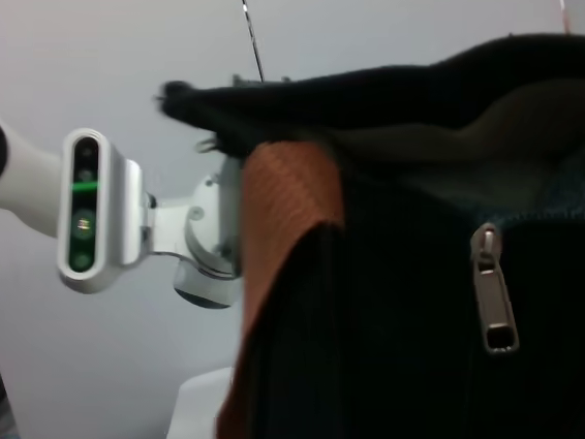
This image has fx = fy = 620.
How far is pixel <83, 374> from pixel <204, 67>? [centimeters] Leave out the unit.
40.1
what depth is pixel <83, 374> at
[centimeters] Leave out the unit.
78.0
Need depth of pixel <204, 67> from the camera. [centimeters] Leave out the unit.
73.6
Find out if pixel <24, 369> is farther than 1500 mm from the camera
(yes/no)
No.
